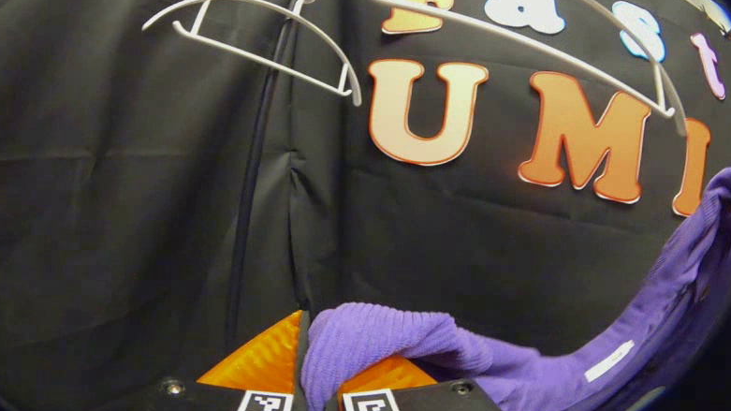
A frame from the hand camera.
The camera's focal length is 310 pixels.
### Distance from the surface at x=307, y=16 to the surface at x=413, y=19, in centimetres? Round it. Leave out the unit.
35

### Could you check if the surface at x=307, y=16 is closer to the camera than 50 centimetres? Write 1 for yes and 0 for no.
0

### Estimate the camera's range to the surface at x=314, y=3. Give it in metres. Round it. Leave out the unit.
0.73

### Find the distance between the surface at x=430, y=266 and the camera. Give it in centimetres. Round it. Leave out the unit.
71

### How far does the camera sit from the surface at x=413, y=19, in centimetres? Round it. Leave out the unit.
64

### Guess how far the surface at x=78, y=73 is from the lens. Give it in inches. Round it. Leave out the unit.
11

